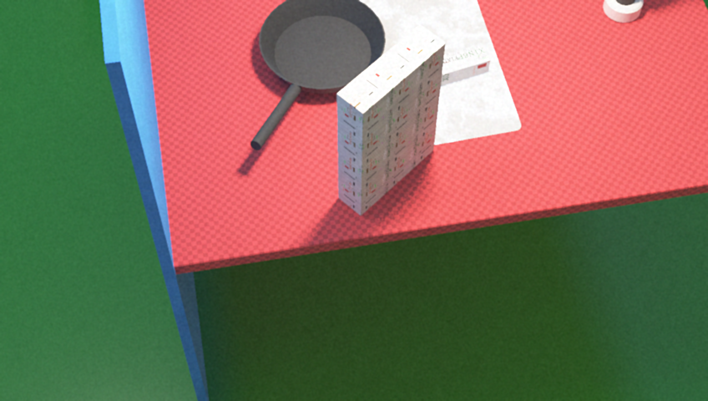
Q1. Is the pan near (317, 49) farther from the camera than the box near (388, 119), or is it the other way around?
A1. pan

Q2. Quick check: how far is the spot at pixel (656, 184) from the pan near (317, 49) (feet)?
A2. 2.2

Q3. The spot at pixel (418, 223) is how far from the camera (feet)?
A3. 6.8

